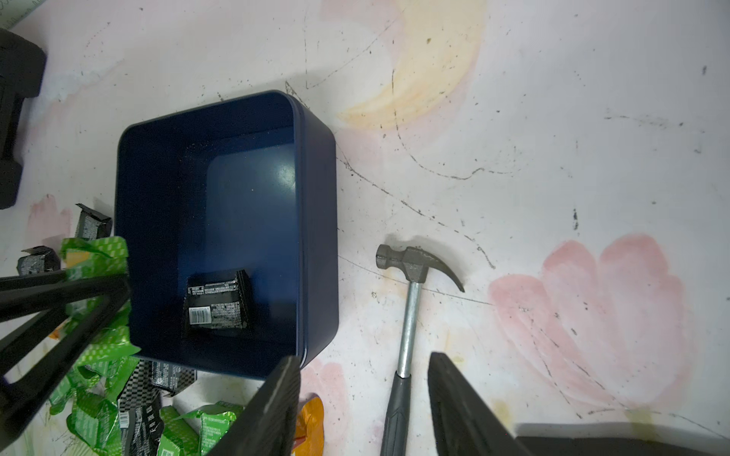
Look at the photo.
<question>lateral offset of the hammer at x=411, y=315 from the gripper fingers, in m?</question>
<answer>0.036 metres right</answer>
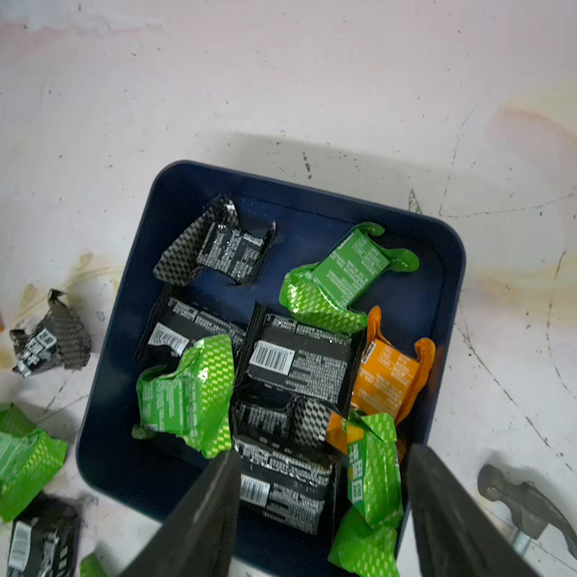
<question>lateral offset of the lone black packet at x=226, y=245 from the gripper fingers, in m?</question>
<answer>0.067 metres left</answer>
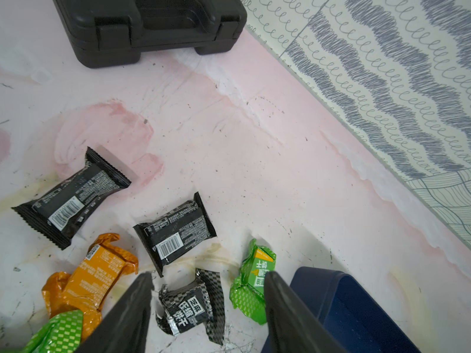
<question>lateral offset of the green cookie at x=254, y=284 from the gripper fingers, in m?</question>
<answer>0.052 metres right</answer>
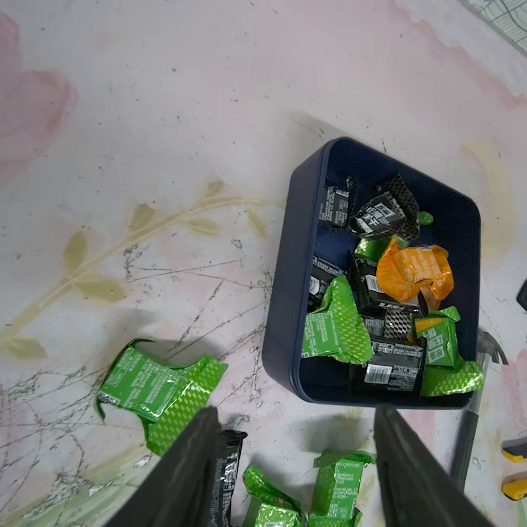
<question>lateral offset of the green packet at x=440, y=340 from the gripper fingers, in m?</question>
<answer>0.136 metres right</answer>
